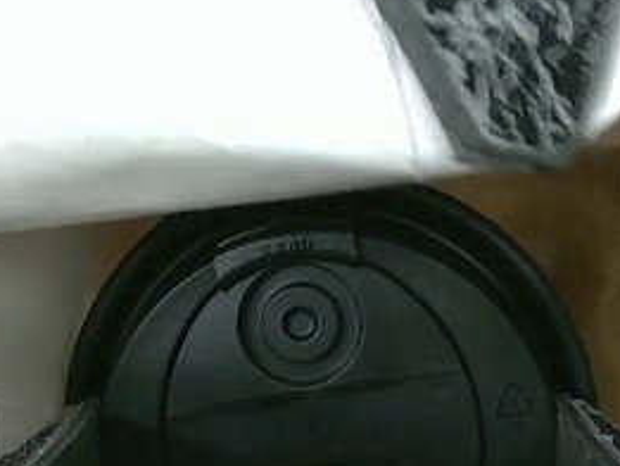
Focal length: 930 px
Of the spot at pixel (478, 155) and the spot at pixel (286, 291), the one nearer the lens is the spot at pixel (478, 155).
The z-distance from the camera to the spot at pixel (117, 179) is 10 centimeters.
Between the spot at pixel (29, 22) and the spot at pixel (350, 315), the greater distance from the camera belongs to the spot at pixel (350, 315).
